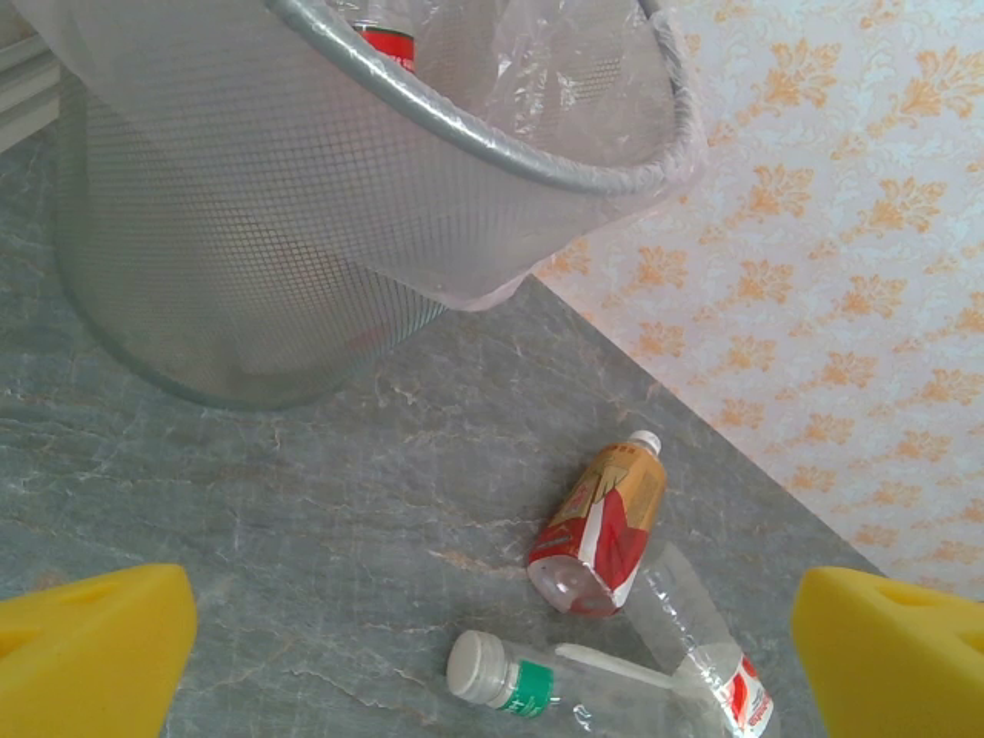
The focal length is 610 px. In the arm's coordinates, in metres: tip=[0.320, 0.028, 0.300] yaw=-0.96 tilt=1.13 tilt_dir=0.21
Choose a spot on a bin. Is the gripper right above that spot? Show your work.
Bin: at (308, 200)
Where the gripper would land: (123, 682)
Gap right in the picture ≈ -0.019 m (measured parallel to the ground, though from here the point appears right of the landing spot)
Gap up in the picture ≈ 0.134 m
Picture right, in the arm's axes = (cos(yaw), sin(yaw)) = (cos(-0.96), sin(-0.96)) = (0.574, -0.819)
Picture up, in the arm's axes = (-sin(yaw), cos(yaw)) = (0.819, 0.574)
Move = gap right × picture right + gap up × picture up = -0.019 × (0.574, -0.819) + 0.134 × (0.819, 0.574) = (0.099, 0.092) m
New position = tip + move = (0.320, 0.028) + (0.099, 0.092) = (0.419, 0.120) m
Distance to move = √(0.099² + 0.092²) = 0.135 m
Lined up (within 0.02 m)? 0.135 ≥ 0.02, so no
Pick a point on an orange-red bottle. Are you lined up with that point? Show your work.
Orange-red bottle: at (603, 525)
Where the gripper would land: (123, 682)
Gap right in the picture ≈ 0.276 m
Gap up in the picture ≈ 0.110 m
Picture right, in the arm's axes = (cos(yaw), sin(yaw)) = (cos(-0.96), sin(-0.96)) = (0.574, -0.819)
Picture up, in the arm's axes = (-sin(yaw), cos(yaw)) = (0.819, 0.574)
Move = gap right × picture right + gap up × picture up = 0.276 × (0.574, -0.819) + 0.110 × (0.819, 0.574) = (0.249, -0.163) m
New position = tip + move = (0.320, 0.028) + (0.249, -0.163) = (0.569, -0.135) m
Distance to move = √(0.249² + (-0.163)²) = 0.298 m
Lined up (within 0.02 m)? 0.298 ≥ 0.02, so no
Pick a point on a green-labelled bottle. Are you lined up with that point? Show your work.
Green-labelled bottle: at (508, 675)
Where the gripper would land: (123, 682)
Gap right in the picture ≈ 0.202 m
Gap up in the picture ≈ 0.010 m
Picture right, in the arm's axes = (cos(yaw), sin(yaw)) = (cos(-0.96), sin(-0.96)) = (0.574, -0.819)
Picture up, in the arm's axes = (-sin(yaw), cos(yaw)) = (0.819, 0.574)
Move = gap right × picture right + gap up × picture up = 0.202 × (0.574, -0.819) + 0.010 × (0.819, 0.574) = (0.124, -0.160) m
New position = tip + move = (0.320, 0.028) + (0.124, -0.160) = (0.444, -0.132) m
Distance to move = √(0.124² + (-0.160)²) = 0.202 m
Lined up (within 0.02 m)? 0.202 ≥ 0.02, so no
